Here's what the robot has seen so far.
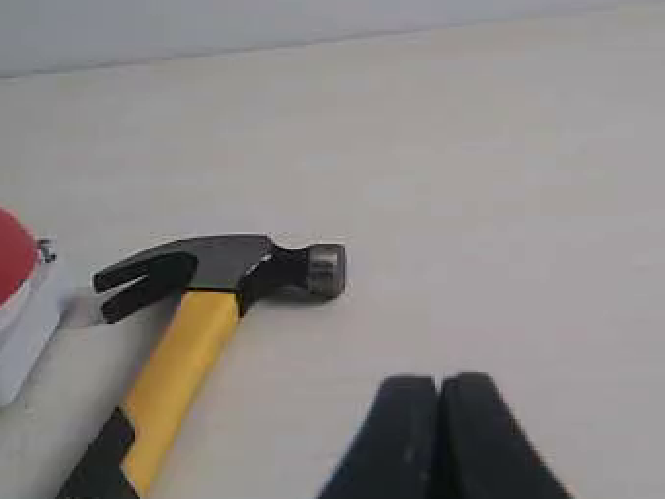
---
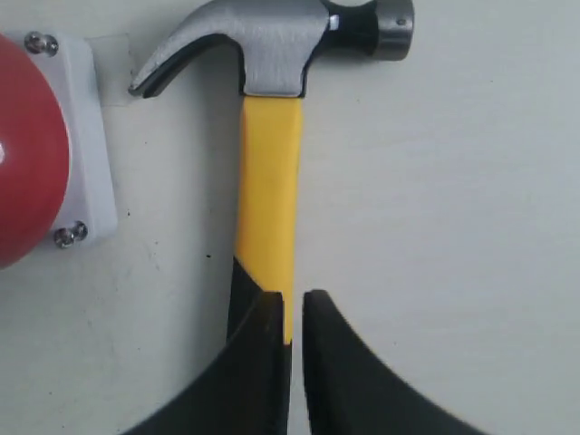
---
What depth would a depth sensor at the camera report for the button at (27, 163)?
I'd estimate 0.148m.
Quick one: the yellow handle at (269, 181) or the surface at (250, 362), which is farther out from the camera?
The yellow handle at (269, 181) is deeper.
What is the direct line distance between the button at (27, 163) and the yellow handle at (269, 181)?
approx 0.084m
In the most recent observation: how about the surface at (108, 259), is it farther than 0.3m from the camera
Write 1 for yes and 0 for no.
0
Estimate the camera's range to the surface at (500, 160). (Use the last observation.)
I'd say 0.199m.
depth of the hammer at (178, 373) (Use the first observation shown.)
0.381m, roughly.
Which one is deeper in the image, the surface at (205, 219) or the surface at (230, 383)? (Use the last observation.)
Looks like the surface at (205, 219).
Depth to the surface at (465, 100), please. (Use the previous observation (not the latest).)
Roughly 0.585m.
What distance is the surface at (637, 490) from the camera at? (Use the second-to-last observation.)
About 0.333m.
